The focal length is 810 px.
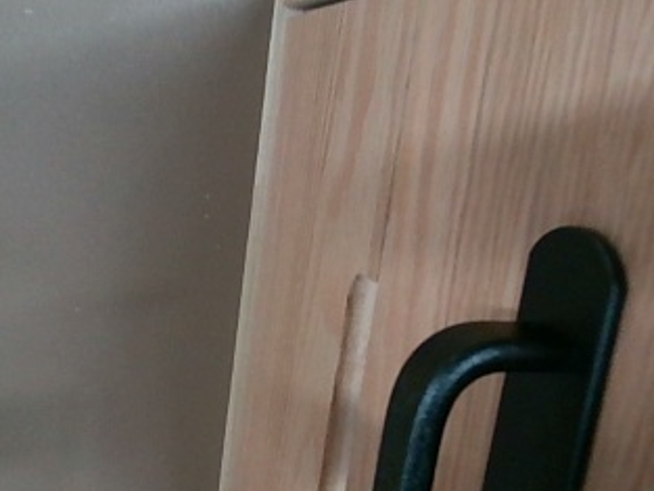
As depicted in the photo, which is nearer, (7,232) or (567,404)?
(567,404)

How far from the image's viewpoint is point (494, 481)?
0.181 m

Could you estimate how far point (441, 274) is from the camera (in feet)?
0.719

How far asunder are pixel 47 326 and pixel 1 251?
0.142 ft

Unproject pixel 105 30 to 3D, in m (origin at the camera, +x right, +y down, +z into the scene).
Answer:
(-0.102, -0.098, 0.372)

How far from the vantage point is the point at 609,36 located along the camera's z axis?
16.4 centimetres

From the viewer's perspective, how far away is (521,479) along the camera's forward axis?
172 millimetres

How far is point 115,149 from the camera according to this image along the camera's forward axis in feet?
1.255

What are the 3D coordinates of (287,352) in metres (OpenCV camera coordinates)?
(-0.017, 0.046, 0.342)

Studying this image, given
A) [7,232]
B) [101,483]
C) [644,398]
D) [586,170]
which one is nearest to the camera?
[644,398]

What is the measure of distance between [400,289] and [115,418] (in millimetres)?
222

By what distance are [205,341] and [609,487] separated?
0.942 feet

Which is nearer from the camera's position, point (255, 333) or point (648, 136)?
point (648, 136)

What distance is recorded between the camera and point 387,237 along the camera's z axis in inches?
10.01

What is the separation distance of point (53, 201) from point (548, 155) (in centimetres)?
26.4

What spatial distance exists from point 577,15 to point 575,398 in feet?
0.253

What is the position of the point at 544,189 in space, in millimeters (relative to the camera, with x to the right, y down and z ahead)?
(46, -12, 181)

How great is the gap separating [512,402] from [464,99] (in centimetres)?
8.1

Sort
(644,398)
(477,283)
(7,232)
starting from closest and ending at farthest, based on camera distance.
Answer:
(644,398) → (477,283) → (7,232)

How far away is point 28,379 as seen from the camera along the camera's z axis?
15.27 inches

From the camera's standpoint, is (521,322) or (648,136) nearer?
(648,136)

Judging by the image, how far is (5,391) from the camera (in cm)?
38.5

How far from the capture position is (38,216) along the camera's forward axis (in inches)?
14.79
